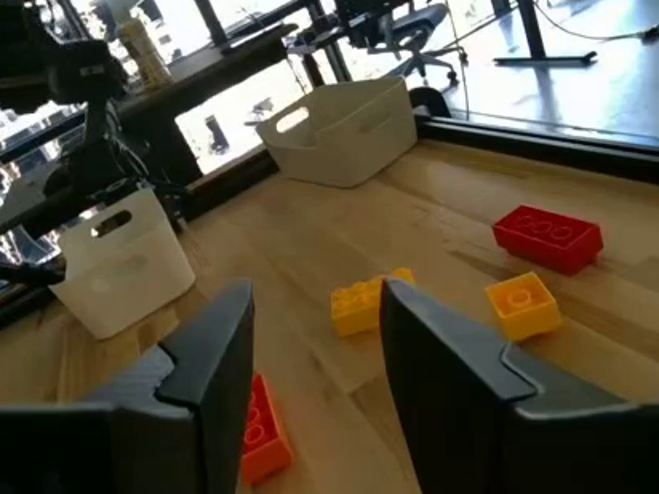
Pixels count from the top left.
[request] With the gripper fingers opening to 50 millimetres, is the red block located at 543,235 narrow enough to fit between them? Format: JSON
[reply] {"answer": true}
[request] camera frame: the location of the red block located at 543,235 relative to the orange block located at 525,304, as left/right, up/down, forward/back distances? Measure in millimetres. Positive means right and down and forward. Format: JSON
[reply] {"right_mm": 34, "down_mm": -38, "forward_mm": 46}
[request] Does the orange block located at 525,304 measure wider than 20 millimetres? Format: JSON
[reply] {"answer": true}
